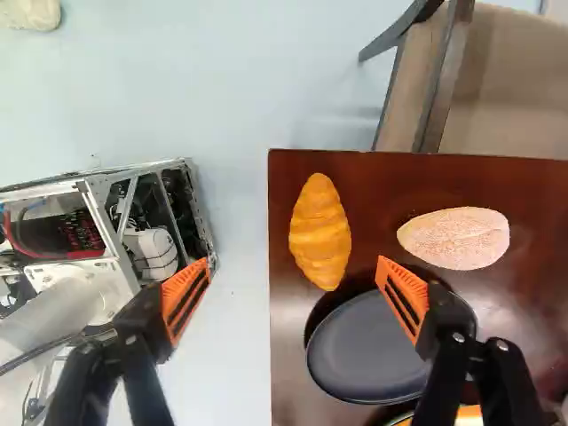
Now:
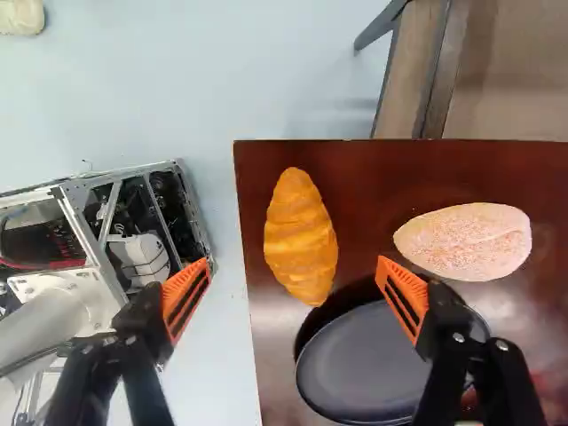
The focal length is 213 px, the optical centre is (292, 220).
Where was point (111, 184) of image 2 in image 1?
[129, 180]
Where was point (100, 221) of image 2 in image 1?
[119, 215]
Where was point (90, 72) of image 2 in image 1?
[102, 70]
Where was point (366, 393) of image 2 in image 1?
[367, 373]
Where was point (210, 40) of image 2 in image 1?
[222, 45]
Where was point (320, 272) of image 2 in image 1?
[336, 260]
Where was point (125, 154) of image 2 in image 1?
[134, 151]
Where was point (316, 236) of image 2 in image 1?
[335, 229]
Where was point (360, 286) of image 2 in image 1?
[367, 275]
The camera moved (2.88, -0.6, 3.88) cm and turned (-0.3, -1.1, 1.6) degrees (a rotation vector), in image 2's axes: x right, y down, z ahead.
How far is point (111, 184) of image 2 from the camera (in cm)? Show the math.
Match in image 1: (129, 180)
Lens distortion: small
With the camera's turn undone = (129, 180) rotated by (0.3, 1.1, -1.6) degrees = (134, 184)
Disparity in x = 134 - 111 = 23 px
Pixels from centre = 134 - 292 = -158 px
Depth = (focal length * move right - pixels from centre * move ahead) / disparity = (213 * 2.88 - (-158) * 3.88) / 23 = (613.44 - (-613.04)) / 23 = 1226.48 / 23 = 53.3 cm
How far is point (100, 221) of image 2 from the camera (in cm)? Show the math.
Match in image 1: (119, 215)
Lens distortion: small
With the camera's turn undone = (119, 215) rotated by (0.3, 1.1, -1.6) degrees = (126, 219)
Disparity in x = 126 - 100 = 26 px
Pixels from centre = 126 - 292 = -166 px
Depth = (focal length * move right - pixels from centre * move ahead) / disparity = (213 * 2.88 - (-166) * 3.88) / 26 = (613.44 - (-644.08)) / 26 = 1257.52 / 26 = 48.4 cm
